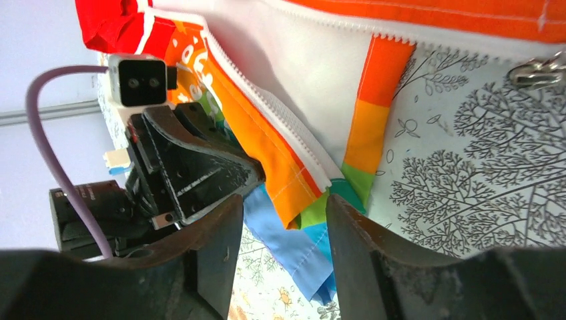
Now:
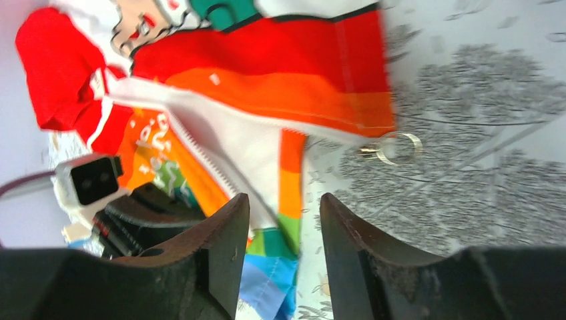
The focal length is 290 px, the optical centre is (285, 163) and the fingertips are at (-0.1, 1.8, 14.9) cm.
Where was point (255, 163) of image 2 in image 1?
[322, 92]
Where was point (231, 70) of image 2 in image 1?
out of view
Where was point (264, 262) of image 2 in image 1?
[312, 225]
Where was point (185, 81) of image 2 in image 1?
out of view
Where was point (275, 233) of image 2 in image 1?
[340, 184]
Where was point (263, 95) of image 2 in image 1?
out of view
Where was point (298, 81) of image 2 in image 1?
out of view
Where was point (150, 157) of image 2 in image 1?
[190, 83]
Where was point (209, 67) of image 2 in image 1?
out of view
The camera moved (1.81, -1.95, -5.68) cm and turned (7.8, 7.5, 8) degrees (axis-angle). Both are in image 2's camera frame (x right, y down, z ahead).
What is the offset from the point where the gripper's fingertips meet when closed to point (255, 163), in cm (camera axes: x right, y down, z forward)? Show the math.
Match in image 1: (322, 92)
Lens distortion: small
Corrected for the turn = (322, 92) rotated by (-7.8, -7.5, -8) degrees = (276, 131)
Disparity in y = 131 - 163 = -32 px
Pixels from centre = 131 - 163 = -32 px
Depth = (focal length * move down - pixels from centre * move ahead) / disparity = (290 * (-1.95) - (-32) * (-5.68)) / (-32) = (-565.5 - 181.76) / (-32) = -747.26 / (-32) = 23.4 cm
Right of the camera = (x - centre x) * depth / focal length = (255 - 285) * 23.4 / 290 = -2.4 cm
Down from the camera = (y - centre y) * depth / focal length = (163 - 163) * 23.4 / 290 = 0.0 cm
Offset = (right, down, depth) - fingertips = (-2.4, 0.0, 23.4) - (-0.1, 1.8, 14.9) = (-2.3, -1.8, 8.5) cm
Would the fingertips close on that exact spot? no
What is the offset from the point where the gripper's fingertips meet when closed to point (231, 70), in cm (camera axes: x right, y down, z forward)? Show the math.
Match in image 1: out of view, so can't triangulate
Depth by eye ~ 20.1 cm
Right of the camera = (x - centre x) * depth / focal length = (231 - 285) * 20.1 / 290 = -3.7 cm
Down from the camera = (y - centre y) * depth / focal length = (70 - 163) * 20.1 / 290 = -6.4 cm
Offset = (right, down, depth) - fingertips = (-3.7, -6.4, 20.1) - (-0.1, 1.8, 14.9) = (-3.6, -8.2, 5.2) cm
Would the fingertips close on that exact spot? no
